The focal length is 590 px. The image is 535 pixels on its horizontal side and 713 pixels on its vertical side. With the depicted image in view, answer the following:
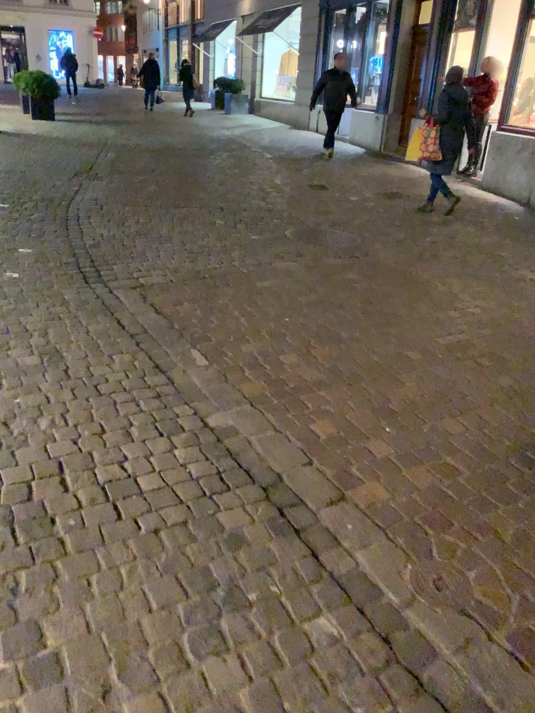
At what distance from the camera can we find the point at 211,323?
3402 millimetres

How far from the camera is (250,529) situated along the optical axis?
6.22 ft

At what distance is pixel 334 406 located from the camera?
2629 mm

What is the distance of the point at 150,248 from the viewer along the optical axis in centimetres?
466

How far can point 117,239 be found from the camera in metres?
4.80

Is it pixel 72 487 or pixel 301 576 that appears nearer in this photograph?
pixel 301 576

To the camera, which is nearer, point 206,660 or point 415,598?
point 206,660

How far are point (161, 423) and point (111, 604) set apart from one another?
92 centimetres

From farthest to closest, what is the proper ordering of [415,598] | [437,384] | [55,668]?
[437,384], [415,598], [55,668]

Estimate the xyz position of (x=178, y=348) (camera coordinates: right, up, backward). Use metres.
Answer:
(-0.46, 0.00, -3.07)

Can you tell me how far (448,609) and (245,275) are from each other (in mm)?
2905

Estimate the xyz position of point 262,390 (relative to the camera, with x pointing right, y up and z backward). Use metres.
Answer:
(-0.02, -0.19, -2.73)

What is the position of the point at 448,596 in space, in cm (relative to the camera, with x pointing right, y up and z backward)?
(53, -71, -171)

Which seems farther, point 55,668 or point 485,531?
point 485,531

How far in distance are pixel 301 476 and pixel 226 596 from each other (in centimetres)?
63

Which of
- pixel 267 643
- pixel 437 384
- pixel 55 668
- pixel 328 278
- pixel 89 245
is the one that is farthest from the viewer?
pixel 89 245

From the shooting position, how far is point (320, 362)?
3018 millimetres

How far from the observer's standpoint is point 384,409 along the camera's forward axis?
2.63m

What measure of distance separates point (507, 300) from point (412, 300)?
721 millimetres

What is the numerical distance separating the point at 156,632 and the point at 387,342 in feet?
7.14

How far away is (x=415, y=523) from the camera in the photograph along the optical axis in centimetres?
198

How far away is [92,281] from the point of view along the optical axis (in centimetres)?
390

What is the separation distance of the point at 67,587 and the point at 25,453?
68 centimetres
